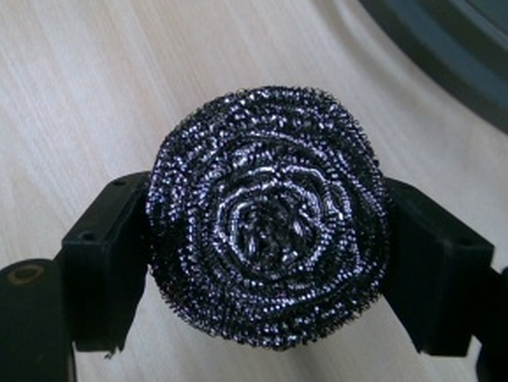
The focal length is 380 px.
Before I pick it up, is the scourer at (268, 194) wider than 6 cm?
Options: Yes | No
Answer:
No
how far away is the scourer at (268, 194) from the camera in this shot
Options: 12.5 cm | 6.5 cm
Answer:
6.5 cm
